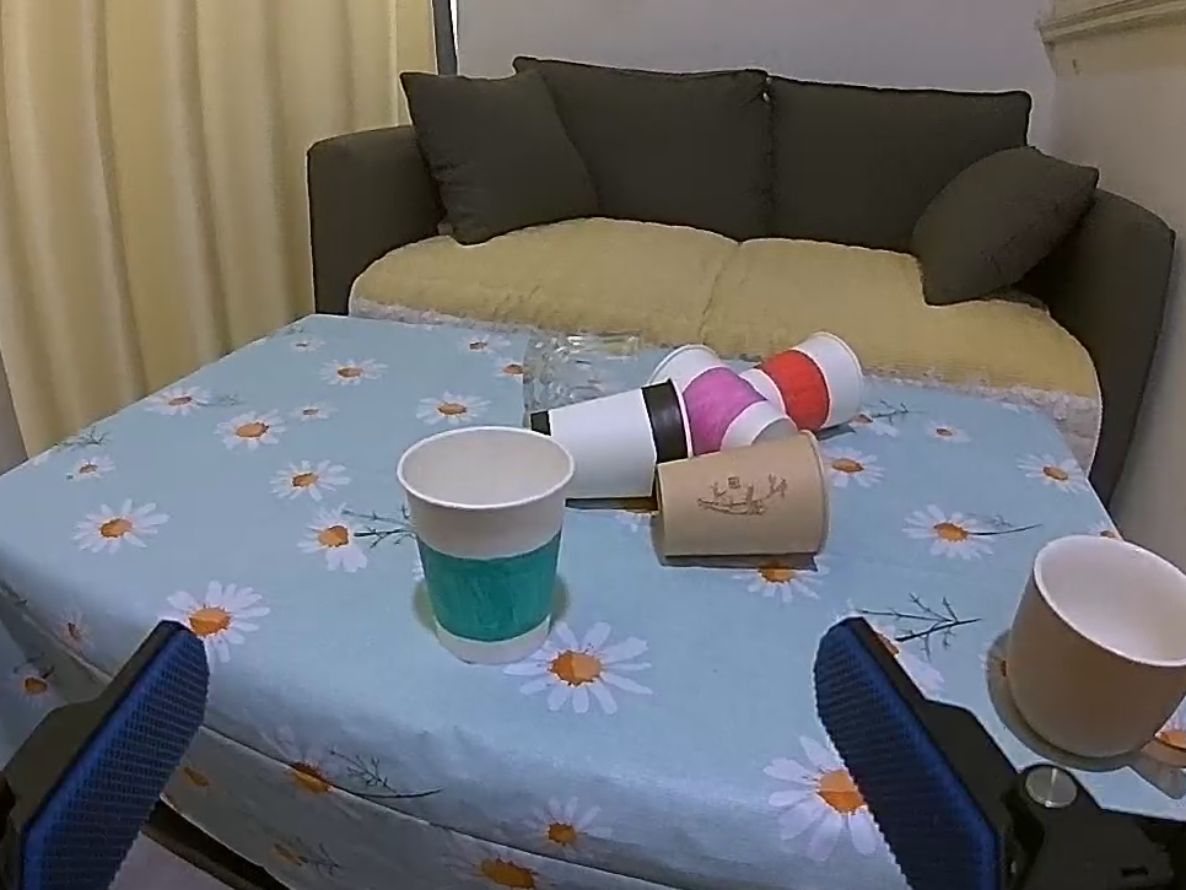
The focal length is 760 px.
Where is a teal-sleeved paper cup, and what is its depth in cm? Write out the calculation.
Pixel: (484, 490)
Opposite edges: (486, 427), (486, 663)
Size in pixels = 663 - 427 = 236 px
Real size ~ 10.7 cm
Distance from the camera = focal length * real size / size in pixels = 760 * 10.7 / 236 = 34.5 cm
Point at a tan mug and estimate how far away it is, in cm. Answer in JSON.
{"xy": [1083, 684], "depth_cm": 22.3}
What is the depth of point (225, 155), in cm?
123.2
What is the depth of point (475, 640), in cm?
32.7
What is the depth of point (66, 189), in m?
0.935
